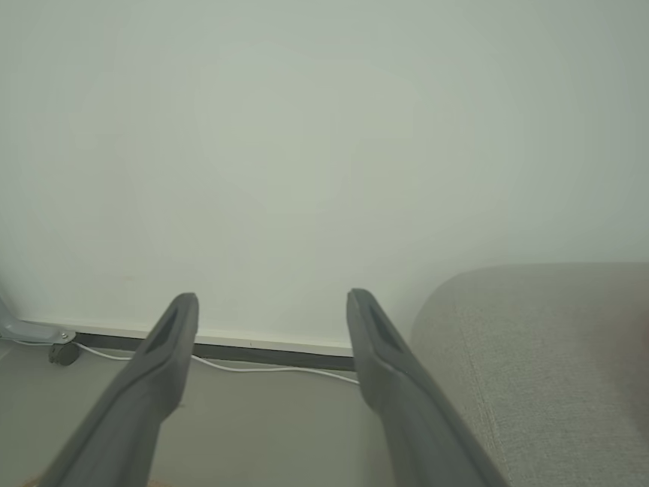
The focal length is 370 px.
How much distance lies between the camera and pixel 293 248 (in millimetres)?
651

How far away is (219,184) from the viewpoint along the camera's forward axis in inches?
23.54

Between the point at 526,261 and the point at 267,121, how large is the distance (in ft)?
1.50

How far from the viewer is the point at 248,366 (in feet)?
2.56

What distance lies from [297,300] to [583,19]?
1.868 feet

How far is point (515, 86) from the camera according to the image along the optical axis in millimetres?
497

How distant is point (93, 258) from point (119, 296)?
0.10 metres

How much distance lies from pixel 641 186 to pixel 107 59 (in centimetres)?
78.0

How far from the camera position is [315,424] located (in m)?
0.66

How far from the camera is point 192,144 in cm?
56.6

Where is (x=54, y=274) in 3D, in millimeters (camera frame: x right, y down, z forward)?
(-605, 72, 736)

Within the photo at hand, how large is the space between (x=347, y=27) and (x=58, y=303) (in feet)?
2.77

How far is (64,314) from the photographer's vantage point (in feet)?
2.62

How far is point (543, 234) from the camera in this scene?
0.60 m

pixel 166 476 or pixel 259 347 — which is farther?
pixel 259 347

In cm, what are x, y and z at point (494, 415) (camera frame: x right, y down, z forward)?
(12.7, 13.1, 30.0)

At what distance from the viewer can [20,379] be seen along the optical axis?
28.71 inches

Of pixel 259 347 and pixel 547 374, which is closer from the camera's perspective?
pixel 547 374

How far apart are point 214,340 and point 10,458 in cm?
42.5

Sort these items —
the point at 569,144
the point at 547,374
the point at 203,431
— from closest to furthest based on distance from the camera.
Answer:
the point at 547,374 < the point at 569,144 < the point at 203,431

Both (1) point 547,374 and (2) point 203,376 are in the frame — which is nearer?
(1) point 547,374

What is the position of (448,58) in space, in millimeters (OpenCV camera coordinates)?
(154, -232, 485)

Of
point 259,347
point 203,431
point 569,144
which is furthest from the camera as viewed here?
point 259,347
